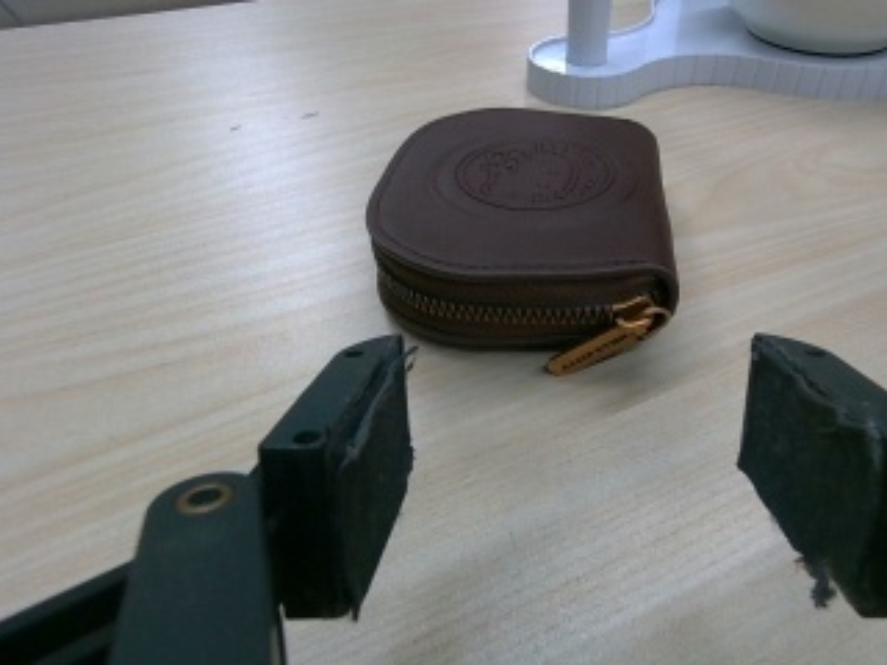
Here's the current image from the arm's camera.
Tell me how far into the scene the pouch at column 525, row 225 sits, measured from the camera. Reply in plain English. Roughly 16.3 cm from the viewpoint.
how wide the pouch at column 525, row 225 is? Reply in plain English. Somewhere near 8.1 cm.
